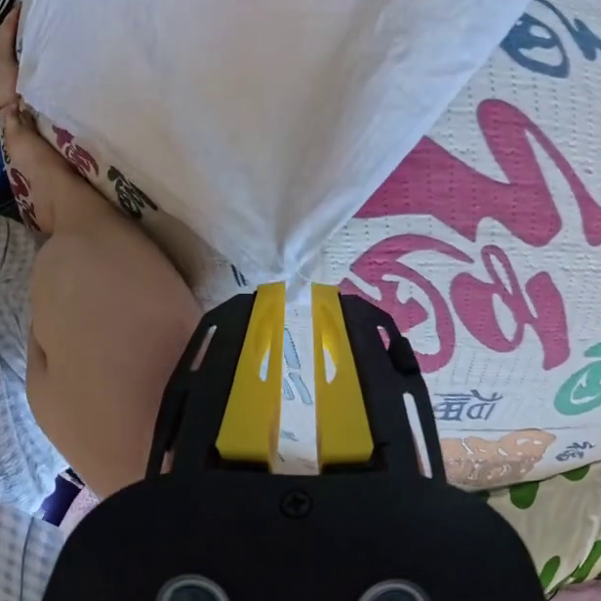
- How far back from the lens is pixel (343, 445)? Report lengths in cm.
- From the lens, pixel (343, 445) is about 6 centimetres away.
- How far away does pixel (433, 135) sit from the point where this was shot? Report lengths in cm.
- Along the camera's viewing axis, pixel (433, 135) is 13 centimetres out.
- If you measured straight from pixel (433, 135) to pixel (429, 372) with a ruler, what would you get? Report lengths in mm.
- Straight-line distance, pixel (433, 135) to pixel (429, 372): 176 millimetres.
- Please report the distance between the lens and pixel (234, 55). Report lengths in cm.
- Looking through the camera, pixel (234, 55) is about 14 centimetres away.
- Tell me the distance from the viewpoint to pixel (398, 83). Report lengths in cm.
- The camera is separated from pixel (398, 83) by 12 centimetres.
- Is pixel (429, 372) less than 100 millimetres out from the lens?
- No.
